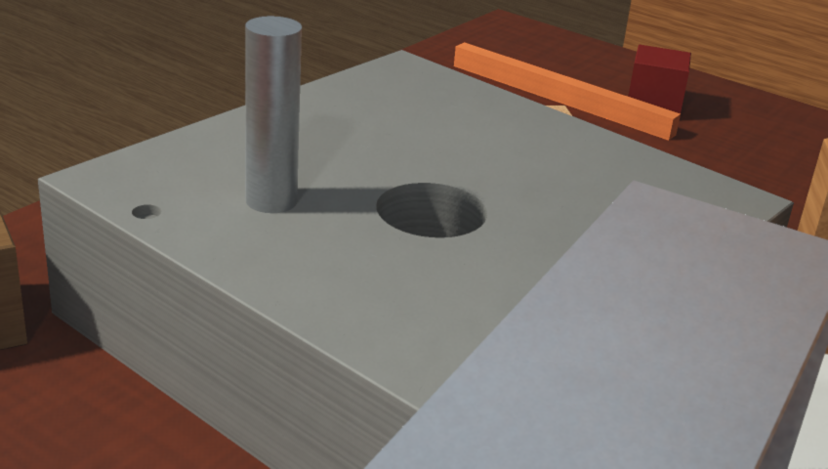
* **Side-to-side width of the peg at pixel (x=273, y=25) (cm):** 1.6
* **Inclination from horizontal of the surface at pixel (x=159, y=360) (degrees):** 90
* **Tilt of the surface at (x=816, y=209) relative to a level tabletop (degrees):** 89
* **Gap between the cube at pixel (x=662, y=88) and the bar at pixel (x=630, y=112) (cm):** 0.6
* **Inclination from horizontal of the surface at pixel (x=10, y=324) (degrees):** 90
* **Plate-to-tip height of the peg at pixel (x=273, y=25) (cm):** 5.6
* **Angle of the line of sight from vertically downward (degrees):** 60
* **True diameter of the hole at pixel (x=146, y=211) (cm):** 0.9
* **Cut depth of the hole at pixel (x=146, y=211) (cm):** 0.3
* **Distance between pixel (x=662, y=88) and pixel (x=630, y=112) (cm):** 2.3
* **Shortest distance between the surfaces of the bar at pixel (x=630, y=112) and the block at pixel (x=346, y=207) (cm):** 10.8
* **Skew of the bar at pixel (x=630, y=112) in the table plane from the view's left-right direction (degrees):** 37
